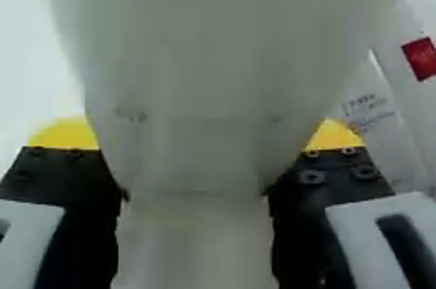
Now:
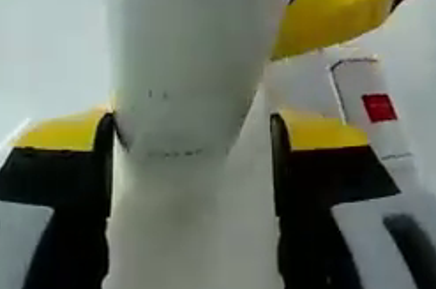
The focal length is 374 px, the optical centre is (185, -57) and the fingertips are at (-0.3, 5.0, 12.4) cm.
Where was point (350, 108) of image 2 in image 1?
[391, 68]
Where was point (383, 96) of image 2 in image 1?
[425, 40]
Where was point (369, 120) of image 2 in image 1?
[413, 75]
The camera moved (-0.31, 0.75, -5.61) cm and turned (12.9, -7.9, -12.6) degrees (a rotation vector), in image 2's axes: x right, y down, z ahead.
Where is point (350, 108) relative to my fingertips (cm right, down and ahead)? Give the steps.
Match in image 1: (391, 68)
Lens distortion: noticeable, but triangulation still works here
Corrected for the turn = (391, 68) rotated by (-12.9, 7.9, 12.6) degrees = (447, 250)
Disparity in y = 250 - 108 = 142 px
Pixels from centre = 250 - (-57) = 307 px
Depth = (focal length · move down - pixels from centre · move ahead) / disparity = (374 · 0.75 - 307 · (-5.61)) / 142 = (280.5 - (-1722.27)) / 142 = 2002.77 / 142 = 14.1 cm
Right of the camera ≈ 7.2 cm
Down from the camera ≈ 7.2 cm
Offset = (right, down, depth) - fingertips = (7.2, 7.2, 14.1) - (-0.3, 5.0, 12.4) = (7.5, 2.2, 1.7) cm
If I closed now, would that point be between the fingertips? no
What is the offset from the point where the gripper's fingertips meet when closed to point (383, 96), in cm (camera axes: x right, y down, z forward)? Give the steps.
Match in image 1: (425, 40)
Lens distortion: noticeable, but triangulation still works here
Corrected for the turn = (425, 40) rotated by (-12.9, 7.9, 12.6) degrees = (495, 225)
Disparity in y = 225 - 96 = 129 px
Pixels from centre = 225 - (-57) = 282 px
Depth = (focal length · move down - pixels from centre · move ahead) / disparity = (374 · 0.75 - 282 · (-5.61)) / 129 = (280.5 - (-1582.02)) / 129 = 1862.52 / 129 = 14.4 cm
Right of the camera ≈ 9.1 cm
Down from the camera ≈ 7.0 cm
Offset = (right, down, depth) - fingertips = (9.1, 7.0, 14.4) - (-0.3, 5.0, 12.4) = (9.4, 2.0, 2.0) cm
If I closed now, would that point be between the fingertips? no
